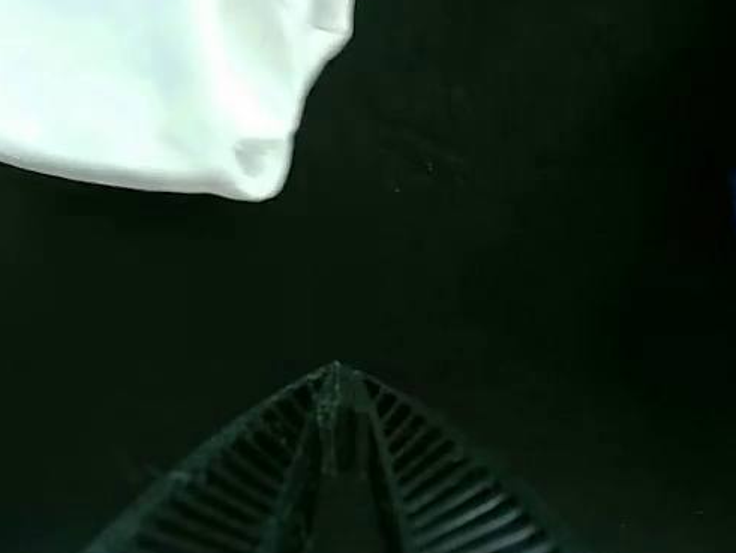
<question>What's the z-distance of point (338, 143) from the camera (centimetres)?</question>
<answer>roughly 22.1 cm</answer>
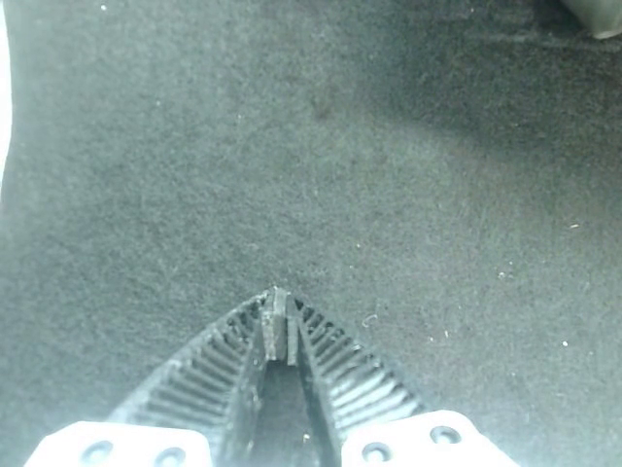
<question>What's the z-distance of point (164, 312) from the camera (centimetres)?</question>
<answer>roughly 12.7 cm</answer>
